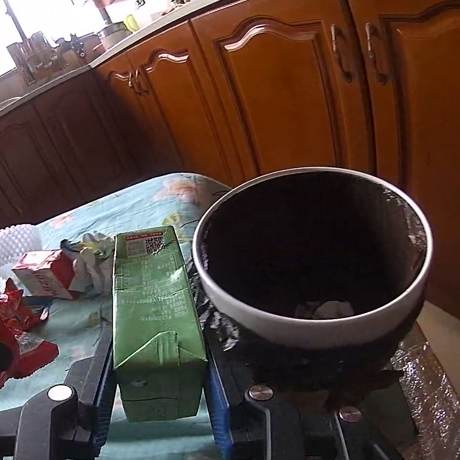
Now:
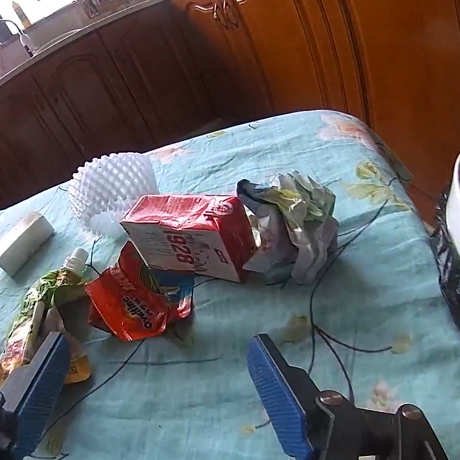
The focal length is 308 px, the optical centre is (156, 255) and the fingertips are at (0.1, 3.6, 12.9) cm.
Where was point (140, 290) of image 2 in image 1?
[18, 306]
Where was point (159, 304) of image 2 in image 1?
[29, 314]
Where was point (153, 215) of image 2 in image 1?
[25, 264]
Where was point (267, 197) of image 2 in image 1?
[76, 248]
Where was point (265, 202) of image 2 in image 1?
[75, 251]
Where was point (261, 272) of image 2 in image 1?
[82, 291]
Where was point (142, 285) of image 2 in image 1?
[19, 303]
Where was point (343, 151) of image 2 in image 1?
[164, 207]
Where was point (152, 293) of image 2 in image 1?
[23, 310]
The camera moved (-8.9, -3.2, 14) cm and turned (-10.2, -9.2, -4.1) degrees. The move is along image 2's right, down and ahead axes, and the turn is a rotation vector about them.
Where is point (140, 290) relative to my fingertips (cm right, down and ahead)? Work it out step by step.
Same point in image 1: (18, 306)
Lens distortion: too large to triangulate
Depth by eye ≈ 18.7 cm
Right of the camera = (x - centre x) * depth / focal length = (140 - 156) * 18.7 / 308 = -1.0 cm
Down from the camera = (y - centre y) * depth / focal length = (290 - 255) * 18.7 / 308 = 2.1 cm
Offset = (right, down, depth) - fingertips = (-1.0, 2.1, 18.7) - (0.1, 3.6, 12.9) = (-1.1, -1.5, 5.8) cm
Is that point where the fingertips would close? no
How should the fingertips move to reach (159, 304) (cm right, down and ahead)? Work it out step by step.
Same point in image 1: (29, 314)
Lens distortion: too large to triangulate
Depth by eye ≈ 19.0 cm
Right of the camera = (x - centre x) * depth / focal length = (159 - 156) * 19.0 / 308 = 0.2 cm
Down from the camera = (y - centre y) * depth / focal length = (304 - 255) * 19.0 / 308 = 3.0 cm
Offset = (right, down, depth) - fingertips = (0.2, 3.0, 19.0) - (0.1, 3.6, 12.9) = (0.1, -0.6, 6.1) cm
Is that point where the fingertips would close? no
